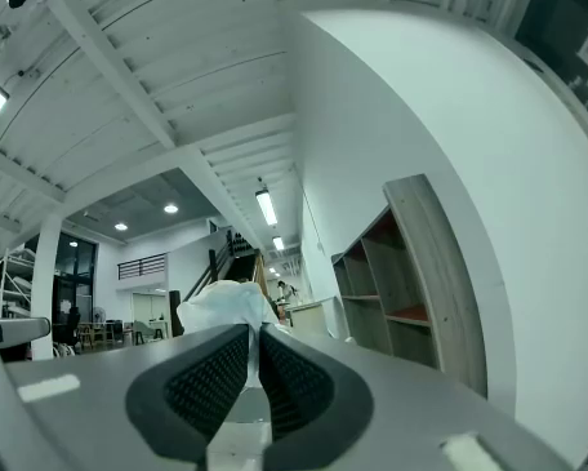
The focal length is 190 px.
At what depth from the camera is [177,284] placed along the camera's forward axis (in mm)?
3351

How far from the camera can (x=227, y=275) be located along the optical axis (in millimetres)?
5816

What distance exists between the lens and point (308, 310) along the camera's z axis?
1.665 meters

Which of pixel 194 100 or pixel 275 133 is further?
pixel 275 133

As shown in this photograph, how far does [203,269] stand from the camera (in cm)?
461.6

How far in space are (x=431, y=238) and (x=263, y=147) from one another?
7.366ft

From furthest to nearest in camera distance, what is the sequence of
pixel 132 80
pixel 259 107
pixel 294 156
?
pixel 294 156 > pixel 259 107 > pixel 132 80

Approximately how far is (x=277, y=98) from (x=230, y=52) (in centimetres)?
64.2

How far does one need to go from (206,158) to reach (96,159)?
4.465ft

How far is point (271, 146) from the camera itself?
2274 mm

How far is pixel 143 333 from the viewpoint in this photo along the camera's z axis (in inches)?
95.36

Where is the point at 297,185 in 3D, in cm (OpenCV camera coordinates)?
(6.3, -80.1, 305.9)

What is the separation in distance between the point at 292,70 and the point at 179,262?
386.2cm

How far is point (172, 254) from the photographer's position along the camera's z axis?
338.2cm

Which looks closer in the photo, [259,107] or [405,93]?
[405,93]

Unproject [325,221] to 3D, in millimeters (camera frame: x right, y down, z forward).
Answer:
(291, -129, 1793)

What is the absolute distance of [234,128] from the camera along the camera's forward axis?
1.637 metres

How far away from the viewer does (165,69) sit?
1.027m

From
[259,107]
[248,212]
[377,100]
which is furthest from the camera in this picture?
[248,212]

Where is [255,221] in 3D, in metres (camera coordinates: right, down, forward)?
(-0.827, -0.313, 4.179)

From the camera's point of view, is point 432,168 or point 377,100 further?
point 377,100

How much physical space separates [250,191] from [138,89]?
216.2 cm

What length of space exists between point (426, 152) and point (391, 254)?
0.353 metres
